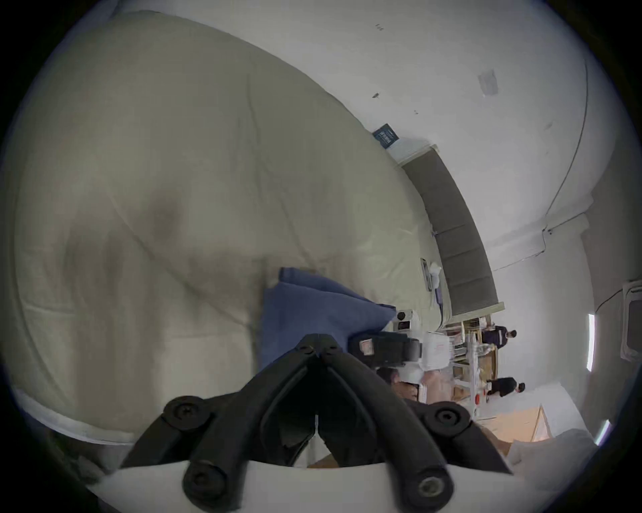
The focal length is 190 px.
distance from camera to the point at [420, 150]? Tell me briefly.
46.1 inches, roughly.

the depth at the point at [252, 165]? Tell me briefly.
Roughly 9.0 inches from the viewpoint.

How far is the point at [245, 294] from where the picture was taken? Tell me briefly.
Somewhere near 6.9 inches.

